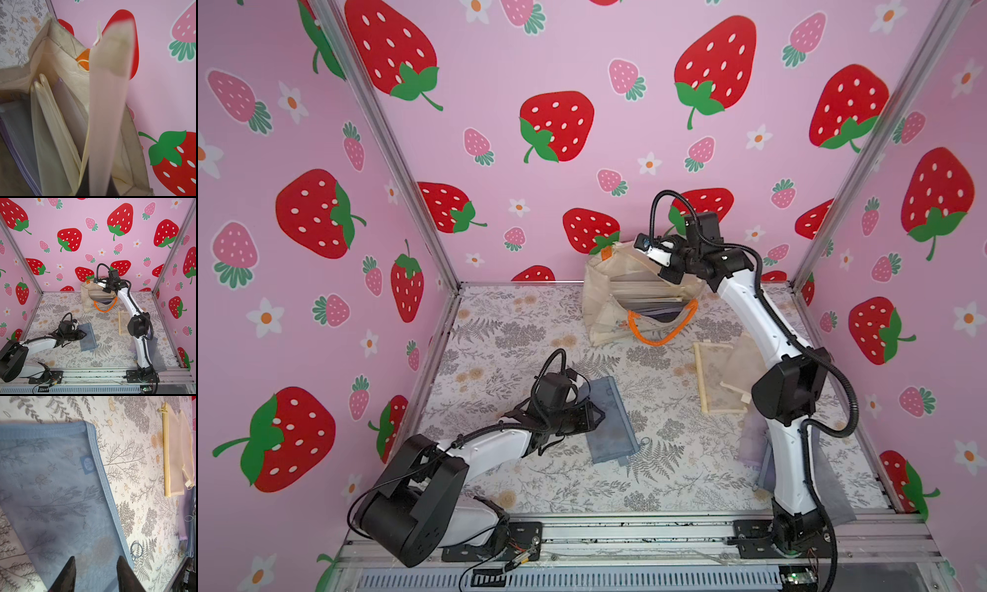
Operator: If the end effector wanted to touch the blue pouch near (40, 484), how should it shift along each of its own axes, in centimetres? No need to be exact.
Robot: I'd say 6 centimeters to the left, 5 centimeters up and 4 centimeters forward.
